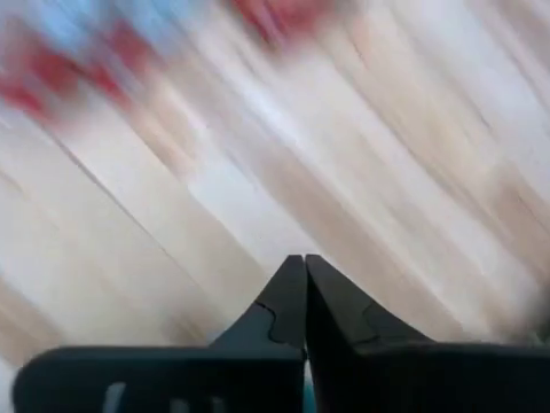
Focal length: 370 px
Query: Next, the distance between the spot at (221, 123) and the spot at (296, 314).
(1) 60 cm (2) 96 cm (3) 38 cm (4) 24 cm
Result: 4
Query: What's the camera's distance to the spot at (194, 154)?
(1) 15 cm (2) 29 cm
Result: 2
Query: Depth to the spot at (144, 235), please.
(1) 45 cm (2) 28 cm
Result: 2
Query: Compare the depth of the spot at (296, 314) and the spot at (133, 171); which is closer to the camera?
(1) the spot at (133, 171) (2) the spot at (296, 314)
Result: 2
